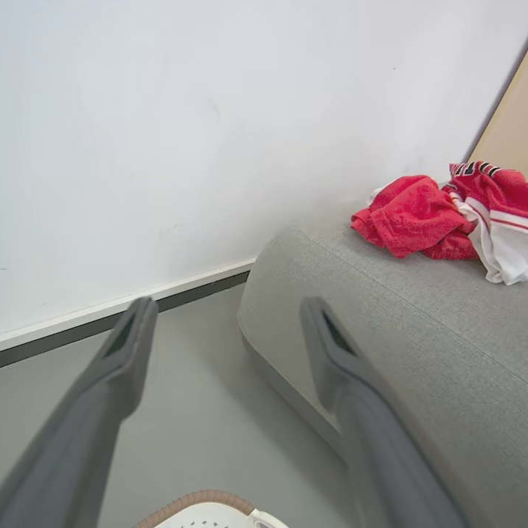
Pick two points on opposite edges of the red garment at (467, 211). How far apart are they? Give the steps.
True span ≈ 12.7 cm
Endpoints: (464, 258), (472, 162)
Span in the image = √((472 - 464)² + (258 - 162)²) = 96 px
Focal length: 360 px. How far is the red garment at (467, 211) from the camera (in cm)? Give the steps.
Distance from the camera = focal length · true span / span in the image = 360 · 12.7 / 96 = 47.6 cm
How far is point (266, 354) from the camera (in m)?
0.597
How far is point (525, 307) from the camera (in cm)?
41.4
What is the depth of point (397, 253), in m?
0.460
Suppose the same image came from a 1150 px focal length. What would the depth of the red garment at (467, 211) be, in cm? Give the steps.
Distance from the camera = focal length · true span / span in the image = 1150 · 12.7 / 96 = 152.1 cm
